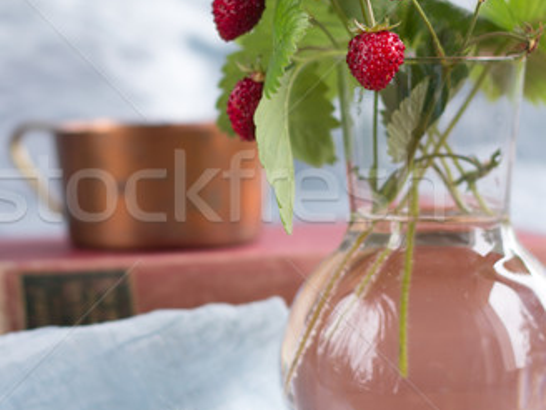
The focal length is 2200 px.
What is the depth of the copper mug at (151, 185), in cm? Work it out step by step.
Opposite edges: (12, 164), (261, 168)
Physical size: about 10.9 cm
Size in the image = sqrt((261 - 12)^2 + (168 - 164)^2) = 249 px
Depth = focal length * physical size / size in the image = 2200 * 10.9 / 249 = 96.3 cm
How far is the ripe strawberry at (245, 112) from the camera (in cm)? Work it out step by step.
Opposite edges: (253, 75), (242, 140)
Physical size: about 2.1 cm
Size in the image = sqrt((253 - 242)^2 + (140 - 75)^2) = 66 px
Depth = focal length * physical size / size in the image = 2200 * 2.1 / 66 = 70.0 cm
